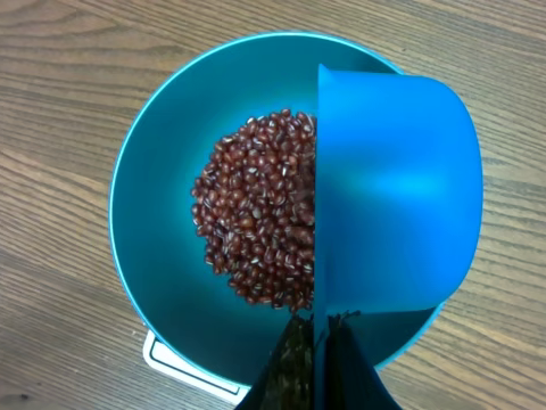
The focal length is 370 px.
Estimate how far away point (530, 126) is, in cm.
27.0
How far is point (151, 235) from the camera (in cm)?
19.4
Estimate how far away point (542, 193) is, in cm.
26.8
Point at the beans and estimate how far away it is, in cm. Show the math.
Position in the image: (256, 216)
Edges: (252, 303), (254, 117)
Apparent span = √((254 - 252)² + (303 - 117)²) = 186 px
Real span ≈ 11.2 cm
Depth = focal length · real span / apparent span = 370 · 11.2 / 186 = 22.3 cm
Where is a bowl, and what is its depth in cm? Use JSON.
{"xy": [154, 216], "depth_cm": 19.7}
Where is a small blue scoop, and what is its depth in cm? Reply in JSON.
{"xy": [394, 195], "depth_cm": 9.5}
